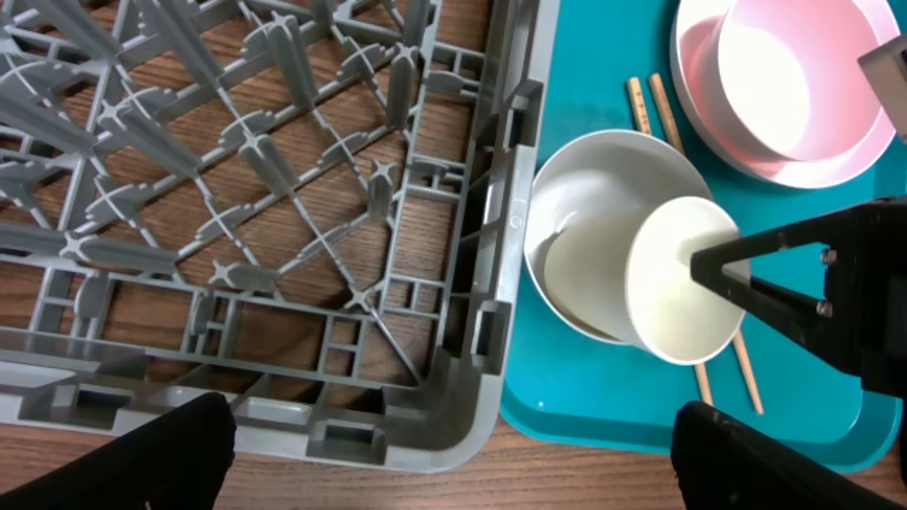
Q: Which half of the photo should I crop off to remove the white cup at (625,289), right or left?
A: Right.
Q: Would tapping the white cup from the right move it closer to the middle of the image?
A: Yes.
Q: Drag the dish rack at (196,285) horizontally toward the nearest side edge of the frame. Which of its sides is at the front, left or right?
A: Left.
